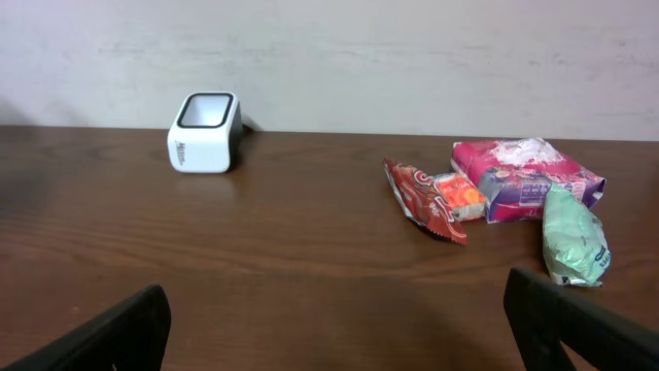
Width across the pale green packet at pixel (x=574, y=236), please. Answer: 5.3 cm
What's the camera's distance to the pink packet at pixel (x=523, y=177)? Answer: 37.0 cm
